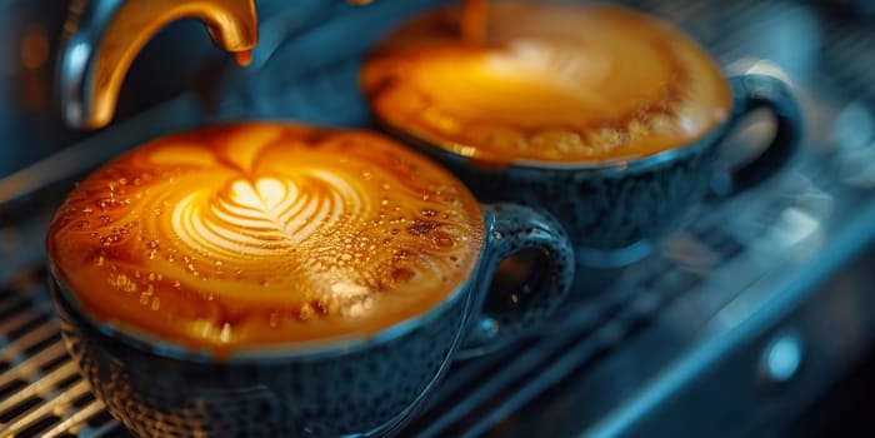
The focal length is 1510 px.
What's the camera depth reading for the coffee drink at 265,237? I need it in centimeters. 31 centimeters
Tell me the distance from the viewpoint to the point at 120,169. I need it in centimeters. 33 centimeters
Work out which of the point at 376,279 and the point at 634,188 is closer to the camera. the point at 376,279
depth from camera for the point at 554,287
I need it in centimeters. 34 centimeters
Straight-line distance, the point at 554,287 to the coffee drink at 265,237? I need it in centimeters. 7 centimeters
